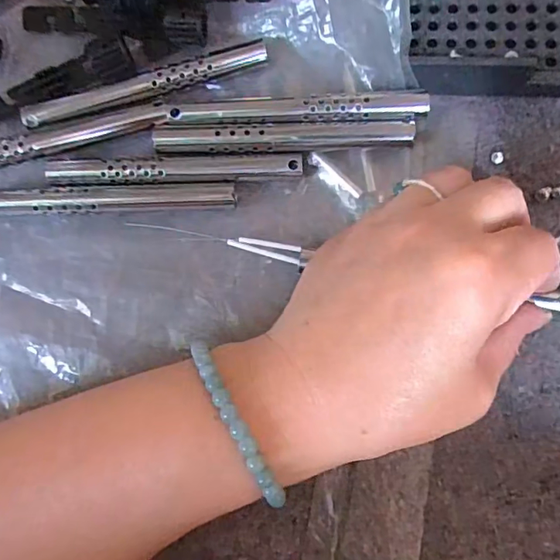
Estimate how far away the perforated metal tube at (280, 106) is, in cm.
20.4
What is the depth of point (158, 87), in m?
0.206
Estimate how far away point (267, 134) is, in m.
0.200
